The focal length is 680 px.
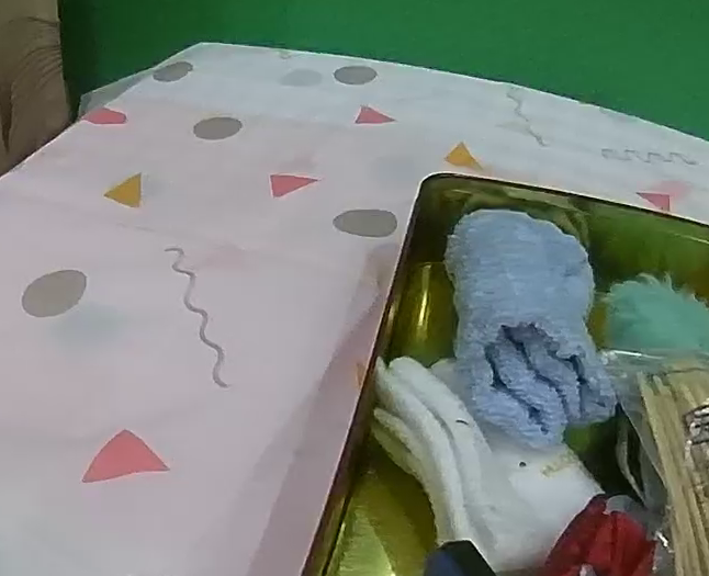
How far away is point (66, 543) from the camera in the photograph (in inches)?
7.43

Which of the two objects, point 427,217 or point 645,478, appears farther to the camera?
point 427,217

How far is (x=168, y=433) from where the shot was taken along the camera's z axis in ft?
0.74

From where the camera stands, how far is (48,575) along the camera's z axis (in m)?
0.18

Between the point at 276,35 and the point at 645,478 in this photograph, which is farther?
the point at 276,35

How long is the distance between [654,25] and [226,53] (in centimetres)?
33.5

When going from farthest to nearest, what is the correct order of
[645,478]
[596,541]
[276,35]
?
[276,35] → [645,478] → [596,541]

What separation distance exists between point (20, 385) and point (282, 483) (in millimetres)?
114

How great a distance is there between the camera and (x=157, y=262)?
0.31 metres

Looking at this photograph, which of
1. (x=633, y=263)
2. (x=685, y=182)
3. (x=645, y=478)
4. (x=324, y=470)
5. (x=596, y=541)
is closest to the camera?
(x=596, y=541)

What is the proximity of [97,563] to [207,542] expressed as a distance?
0.04m

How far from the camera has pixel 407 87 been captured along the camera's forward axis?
47.4 cm

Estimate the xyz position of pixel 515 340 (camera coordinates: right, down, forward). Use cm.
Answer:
(4.9, 1.5, 20.2)

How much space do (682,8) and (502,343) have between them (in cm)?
35.7

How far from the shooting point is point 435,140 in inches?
16.23

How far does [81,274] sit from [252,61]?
27.7 centimetres

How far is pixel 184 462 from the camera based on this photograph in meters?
0.22

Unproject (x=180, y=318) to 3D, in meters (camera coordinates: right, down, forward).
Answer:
(-0.072, 0.013, 0.275)

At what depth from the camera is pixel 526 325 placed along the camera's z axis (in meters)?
0.20

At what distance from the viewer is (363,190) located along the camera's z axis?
0.36 m

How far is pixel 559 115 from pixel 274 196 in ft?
0.74

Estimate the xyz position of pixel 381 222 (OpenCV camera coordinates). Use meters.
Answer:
(0.014, -0.033, 0.337)

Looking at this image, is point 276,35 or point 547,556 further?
point 276,35
